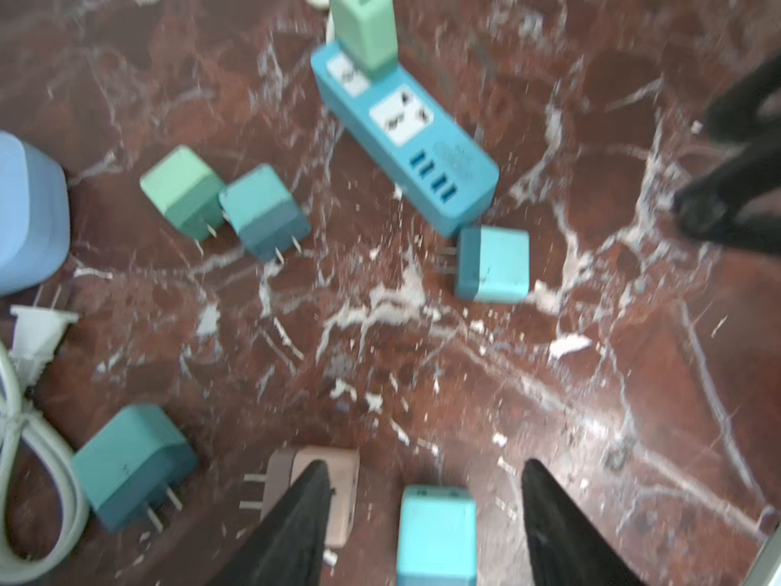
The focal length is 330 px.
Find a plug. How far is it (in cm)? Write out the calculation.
Pixel: (435, 533)
Endpoints: (398, 535), (476, 535)
Span in pixels = 476 - 398 = 78 px
Real span: about 4.0 cm
Depth = focal length * real span / span in pixels = 330 * 4.0 / 78 = 16.9 cm
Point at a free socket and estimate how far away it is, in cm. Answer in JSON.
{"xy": [400, 121], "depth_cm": 22.7}
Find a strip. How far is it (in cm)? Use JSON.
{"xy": [466, 208], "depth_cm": 21.3}
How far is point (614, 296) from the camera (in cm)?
23.0
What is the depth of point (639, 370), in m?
0.22
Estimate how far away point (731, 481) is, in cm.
20.2
